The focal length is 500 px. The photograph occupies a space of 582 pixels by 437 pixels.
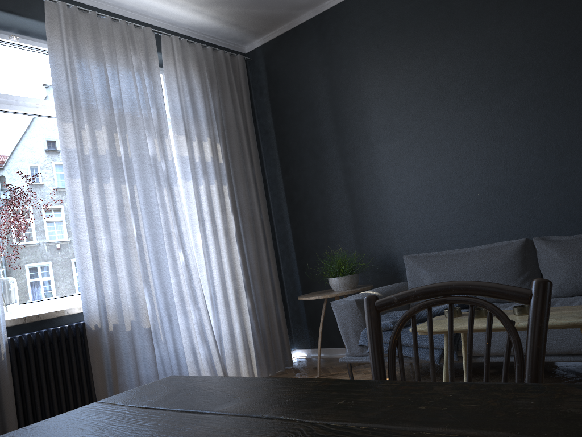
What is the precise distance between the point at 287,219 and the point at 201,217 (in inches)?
42.5

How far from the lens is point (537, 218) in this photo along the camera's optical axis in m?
3.35

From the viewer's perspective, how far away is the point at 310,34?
4.41 metres

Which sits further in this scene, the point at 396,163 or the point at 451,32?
the point at 396,163

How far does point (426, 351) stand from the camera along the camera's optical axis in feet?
9.20

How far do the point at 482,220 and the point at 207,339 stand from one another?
2133 millimetres

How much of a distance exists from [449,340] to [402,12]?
359 centimetres

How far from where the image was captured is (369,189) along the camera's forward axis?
4.13m

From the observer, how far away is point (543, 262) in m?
3.06

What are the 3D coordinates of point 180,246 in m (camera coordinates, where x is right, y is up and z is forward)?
(-0.79, -0.14, 3.62)

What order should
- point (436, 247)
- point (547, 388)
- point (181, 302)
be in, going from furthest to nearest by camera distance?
point (436, 247), point (181, 302), point (547, 388)

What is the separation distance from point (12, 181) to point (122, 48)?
1184mm

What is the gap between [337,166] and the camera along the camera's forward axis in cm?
431

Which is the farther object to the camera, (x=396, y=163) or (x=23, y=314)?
(x=396, y=163)

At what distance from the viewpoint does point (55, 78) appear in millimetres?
3148

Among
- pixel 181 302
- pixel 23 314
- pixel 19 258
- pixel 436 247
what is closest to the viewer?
pixel 19 258

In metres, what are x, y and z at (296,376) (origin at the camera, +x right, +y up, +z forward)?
(0.04, -1.17, 3.93)

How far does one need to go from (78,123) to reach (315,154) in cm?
201

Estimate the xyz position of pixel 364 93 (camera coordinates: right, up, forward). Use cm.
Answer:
(60, 109, 411)

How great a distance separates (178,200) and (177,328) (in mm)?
905

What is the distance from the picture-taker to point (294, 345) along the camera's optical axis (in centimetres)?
470

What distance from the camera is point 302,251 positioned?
4591 mm

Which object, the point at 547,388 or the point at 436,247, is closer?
the point at 547,388
